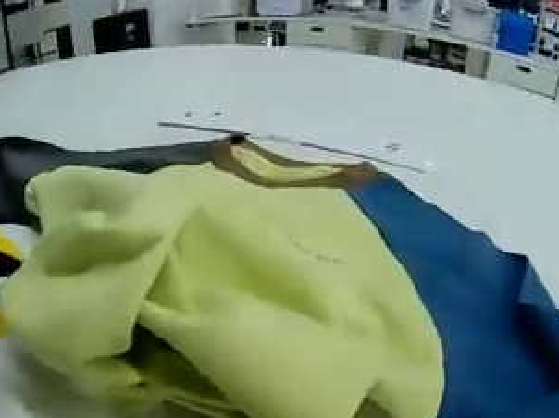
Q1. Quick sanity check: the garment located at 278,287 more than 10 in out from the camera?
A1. no

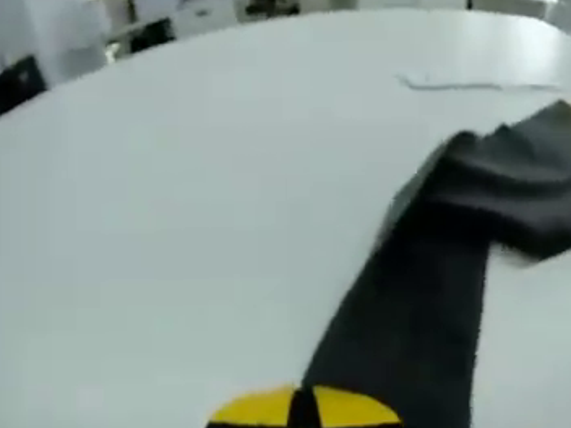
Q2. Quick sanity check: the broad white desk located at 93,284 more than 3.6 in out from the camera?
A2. yes

